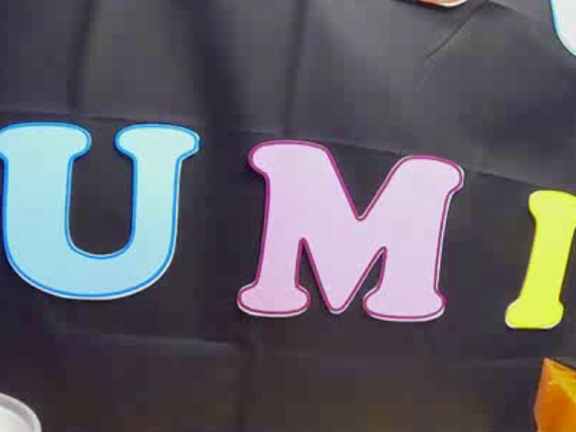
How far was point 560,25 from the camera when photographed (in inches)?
27.59

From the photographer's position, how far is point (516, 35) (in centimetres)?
68.0

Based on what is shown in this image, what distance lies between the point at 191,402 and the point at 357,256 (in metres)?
0.331

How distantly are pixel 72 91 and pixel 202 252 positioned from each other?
0.327 m

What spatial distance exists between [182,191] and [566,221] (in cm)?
61.7

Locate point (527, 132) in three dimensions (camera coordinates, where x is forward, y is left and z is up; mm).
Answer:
(668, -393, 163)

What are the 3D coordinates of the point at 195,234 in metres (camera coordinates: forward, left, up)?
(0.594, 0.122, -0.027)

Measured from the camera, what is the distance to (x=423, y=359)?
25.02 inches

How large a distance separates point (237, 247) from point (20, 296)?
31.9 centimetres

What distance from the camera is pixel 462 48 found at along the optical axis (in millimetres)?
664

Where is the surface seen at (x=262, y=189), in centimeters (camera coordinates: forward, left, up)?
(60.8, 3.4, 4.0)

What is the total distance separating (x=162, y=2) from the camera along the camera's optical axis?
62.1 centimetres

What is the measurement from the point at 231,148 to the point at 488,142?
388 millimetres

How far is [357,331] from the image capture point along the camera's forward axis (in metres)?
0.622

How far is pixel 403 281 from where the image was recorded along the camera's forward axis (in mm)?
624

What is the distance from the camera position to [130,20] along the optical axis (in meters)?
0.611

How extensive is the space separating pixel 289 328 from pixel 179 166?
0.952ft

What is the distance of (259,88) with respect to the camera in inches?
24.45
